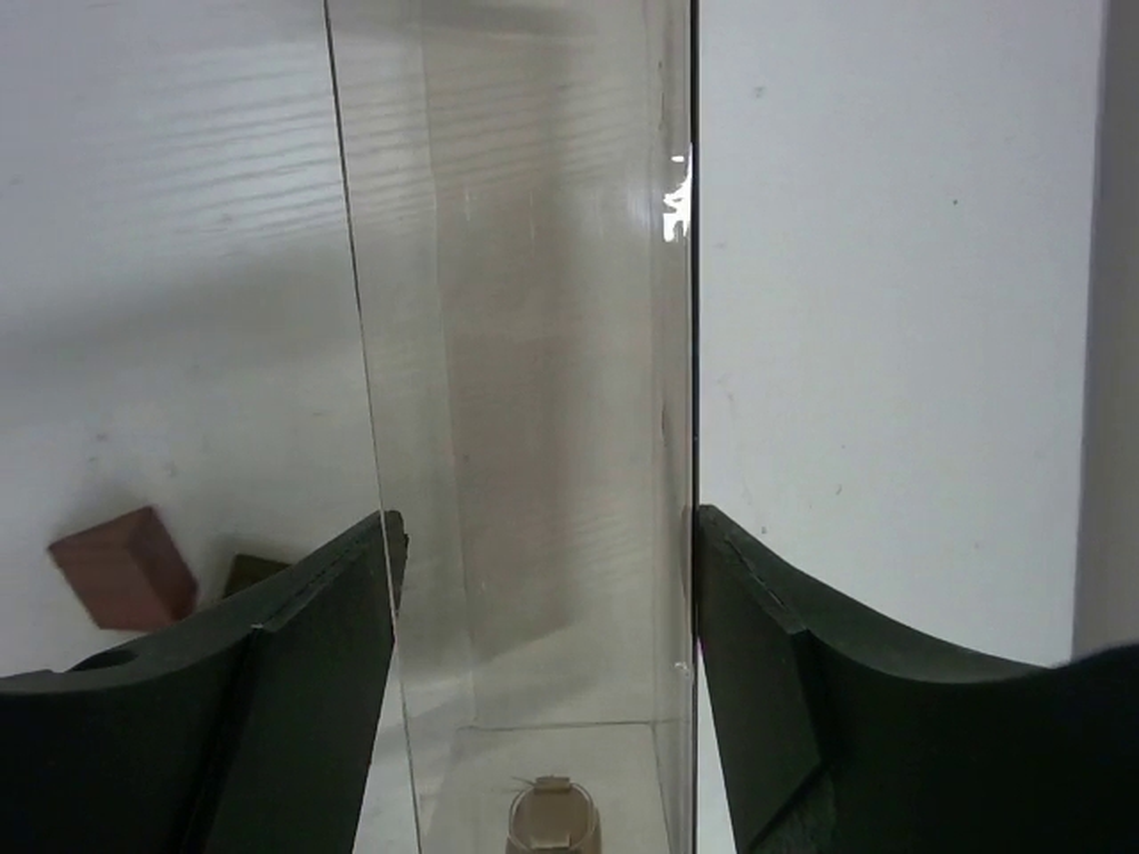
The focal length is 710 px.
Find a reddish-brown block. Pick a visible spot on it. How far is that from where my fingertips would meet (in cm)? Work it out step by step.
Where the fingertips would meet: at (548, 523), depth ≈ 14.9 cm
Reddish-brown block: at (125, 568), depth ≈ 19.2 cm
Forward = object depth − fingertip depth = 19.2 − 14.9 = 4.3 cm
Right of the fingertips ≈ -11.8 cm
Down from the fingertips ≈ 1.8 cm
Total distance = √(forward² + right² + down²) = √(4.3² + (-11.8)² + 1.8²) = 12.7 cm
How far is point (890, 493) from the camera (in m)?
0.30
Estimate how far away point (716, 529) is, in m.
0.13
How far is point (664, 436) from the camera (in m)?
0.20
